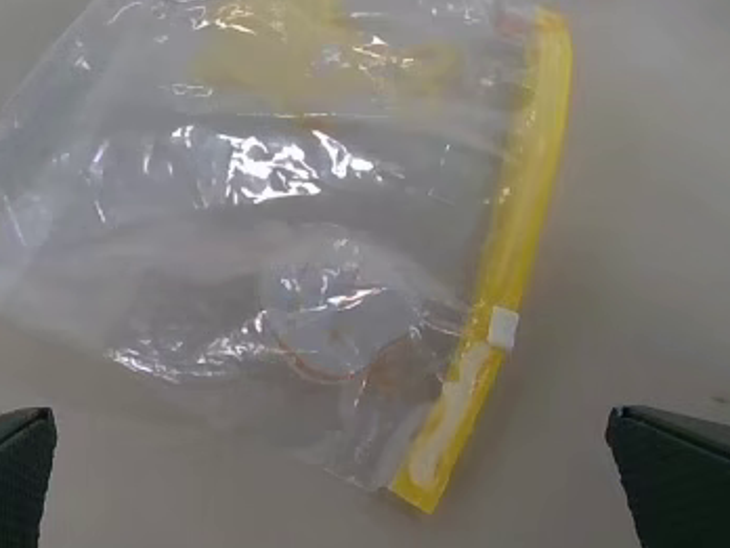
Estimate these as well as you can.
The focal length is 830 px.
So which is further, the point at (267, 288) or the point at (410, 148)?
The point at (410, 148).
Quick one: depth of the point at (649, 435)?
9.8 centimetres.
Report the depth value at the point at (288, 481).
16.8 centimetres.
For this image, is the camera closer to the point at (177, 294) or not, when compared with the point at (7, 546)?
No.
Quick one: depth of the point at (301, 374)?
18.9 centimetres.
